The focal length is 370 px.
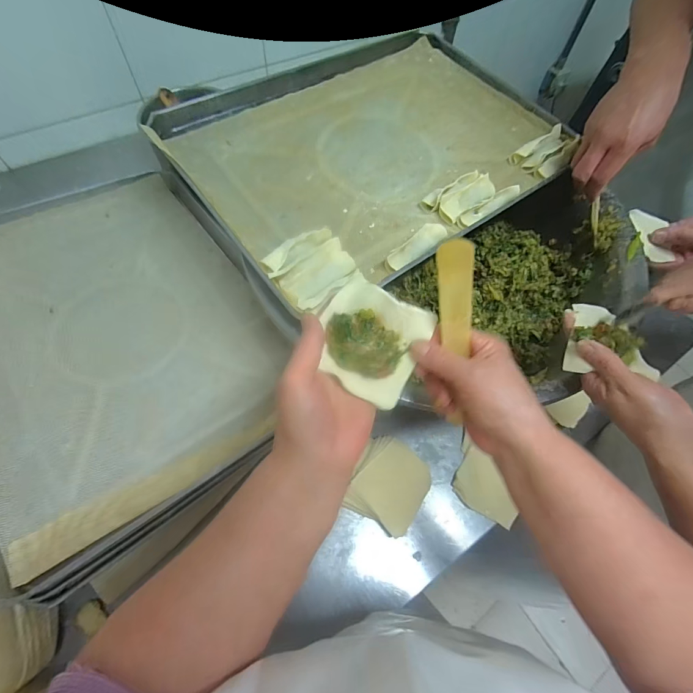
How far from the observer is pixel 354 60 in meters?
0.67

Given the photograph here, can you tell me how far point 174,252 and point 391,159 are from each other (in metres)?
0.39

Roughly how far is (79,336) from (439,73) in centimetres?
75.8

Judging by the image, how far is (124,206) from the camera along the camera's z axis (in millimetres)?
653

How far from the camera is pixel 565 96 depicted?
5.087 feet

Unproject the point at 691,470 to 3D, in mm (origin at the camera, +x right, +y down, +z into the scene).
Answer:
(296, 107, 313)

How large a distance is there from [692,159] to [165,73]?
1021mm

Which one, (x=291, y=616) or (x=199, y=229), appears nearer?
(x=291, y=616)

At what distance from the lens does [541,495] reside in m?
0.26

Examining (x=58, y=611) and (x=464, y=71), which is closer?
(x=58, y=611)

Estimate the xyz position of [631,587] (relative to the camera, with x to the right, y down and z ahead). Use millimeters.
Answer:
(182, 154, 234)

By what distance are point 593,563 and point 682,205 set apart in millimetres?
677

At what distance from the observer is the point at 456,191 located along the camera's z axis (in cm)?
51.9

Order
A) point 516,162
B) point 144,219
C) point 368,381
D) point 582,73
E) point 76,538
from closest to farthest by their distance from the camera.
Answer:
1. point 368,381
2. point 76,538
3. point 516,162
4. point 144,219
5. point 582,73

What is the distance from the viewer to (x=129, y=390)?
0.49 meters

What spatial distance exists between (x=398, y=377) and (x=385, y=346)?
3.1 cm

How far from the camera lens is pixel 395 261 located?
1.518ft

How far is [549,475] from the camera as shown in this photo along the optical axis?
25.7 centimetres

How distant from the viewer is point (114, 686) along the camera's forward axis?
0.22 metres

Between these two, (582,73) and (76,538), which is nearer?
(76,538)

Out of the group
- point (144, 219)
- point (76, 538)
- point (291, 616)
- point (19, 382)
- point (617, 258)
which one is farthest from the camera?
point (144, 219)

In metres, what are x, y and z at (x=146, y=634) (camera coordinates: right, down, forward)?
(-0.128, 0.184, 0.233)

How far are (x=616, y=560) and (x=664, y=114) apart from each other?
0.53 metres
